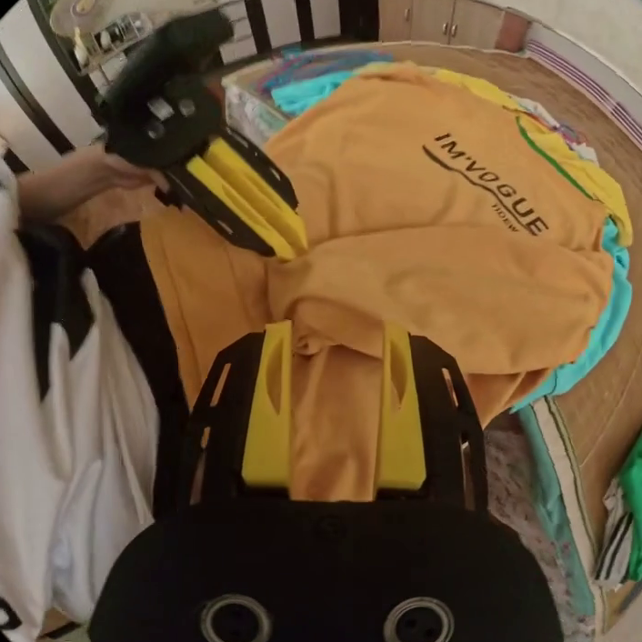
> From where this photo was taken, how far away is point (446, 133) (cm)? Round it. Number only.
31
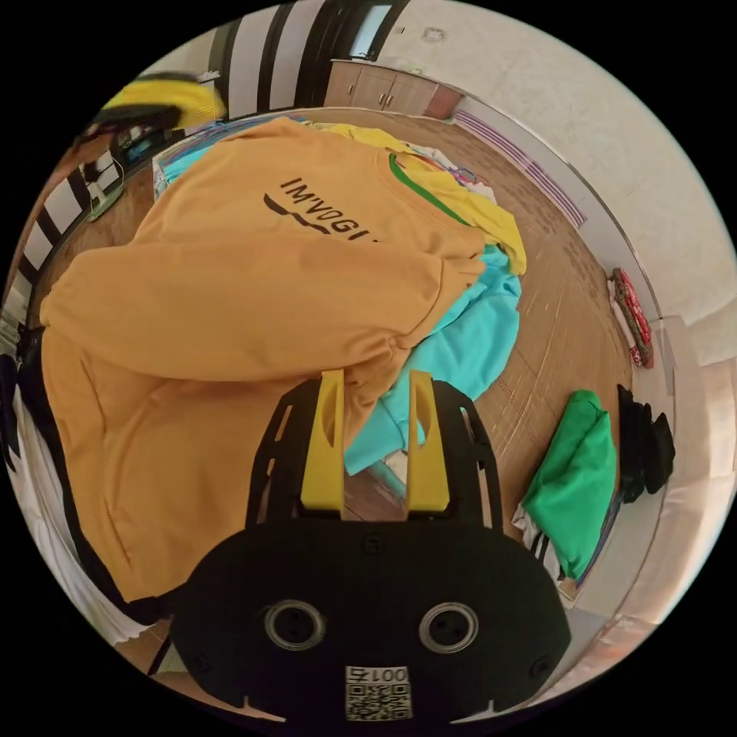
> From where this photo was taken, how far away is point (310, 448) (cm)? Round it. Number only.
7
